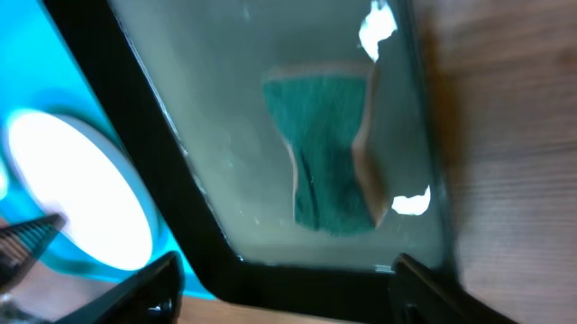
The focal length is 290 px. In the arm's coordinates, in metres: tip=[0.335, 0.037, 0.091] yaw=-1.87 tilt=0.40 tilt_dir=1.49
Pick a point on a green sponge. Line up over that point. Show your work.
Green sponge: at (315, 99)
Where the gripper would land: (343, 159)
Gap right in the picture ≈ -0.017 m
Gap up in the picture ≈ 0.030 m
Picture right, in the arm's axes = (cos(yaw), sin(yaw)) = (cos(-1.87), sin(-1.87)) = (-0.295, -0.956)
Picture up, in the arm's axes = (-sin(yaw), cos(yaw)) = (0.956, -0.295)
Move = gap right × picture right + gap up × picture up = -0.017 × (-0.295, -0.956) + 0.030 × (0.956, -0.295) = (0.034, 0.007) m
New position = tip + move = (0.335, 0.037) + (0.034, 0.007) = (0.369, 0.044) m
Length of the move = √(0.034² + 0.007²) = 0.035 m
Lined up to begin with (within 0.02 m)? 0.035 ≥ 0.02, so no
